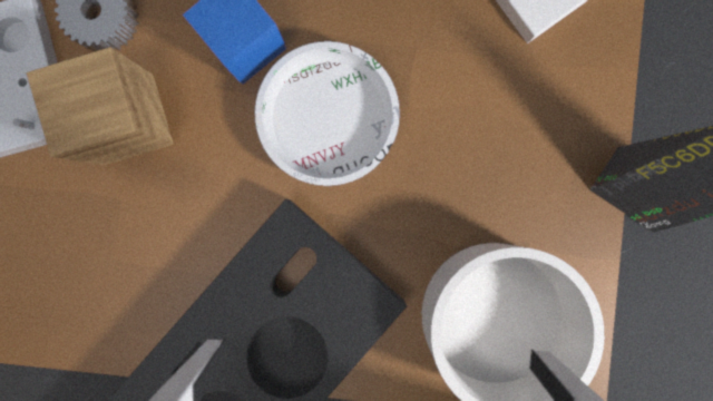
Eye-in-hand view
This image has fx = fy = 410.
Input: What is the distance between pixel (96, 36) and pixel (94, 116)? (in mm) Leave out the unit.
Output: 62
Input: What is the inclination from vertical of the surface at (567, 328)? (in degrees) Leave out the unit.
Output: 2
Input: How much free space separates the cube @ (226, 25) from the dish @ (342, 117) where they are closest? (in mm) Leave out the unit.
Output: 8
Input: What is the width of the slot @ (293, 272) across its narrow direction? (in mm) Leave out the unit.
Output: 12
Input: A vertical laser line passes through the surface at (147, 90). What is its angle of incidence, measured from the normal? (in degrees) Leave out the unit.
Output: 90
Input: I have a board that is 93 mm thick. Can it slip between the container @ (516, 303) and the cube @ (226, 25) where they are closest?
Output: yes
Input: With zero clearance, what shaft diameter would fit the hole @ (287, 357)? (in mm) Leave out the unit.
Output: 44
